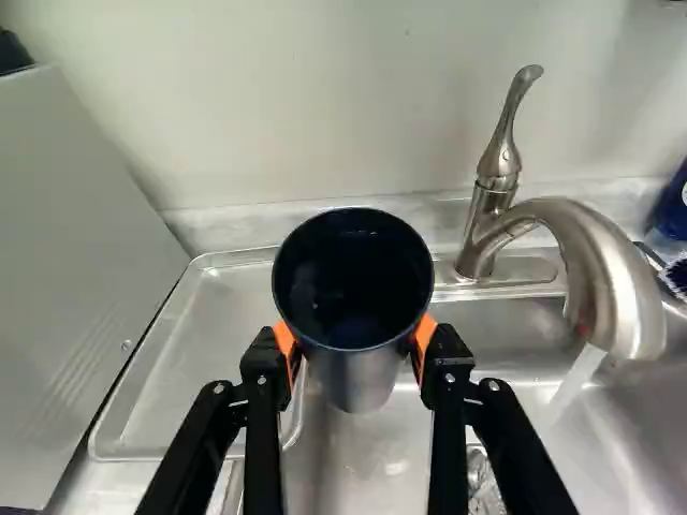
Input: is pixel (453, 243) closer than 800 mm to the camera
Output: Yes
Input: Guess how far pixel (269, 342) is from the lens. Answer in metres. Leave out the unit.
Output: 0.14
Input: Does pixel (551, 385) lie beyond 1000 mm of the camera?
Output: No
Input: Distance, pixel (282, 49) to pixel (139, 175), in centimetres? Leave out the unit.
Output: 31
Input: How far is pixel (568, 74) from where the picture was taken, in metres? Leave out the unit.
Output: 0.32
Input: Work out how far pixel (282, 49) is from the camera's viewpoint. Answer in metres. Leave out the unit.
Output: 0.30
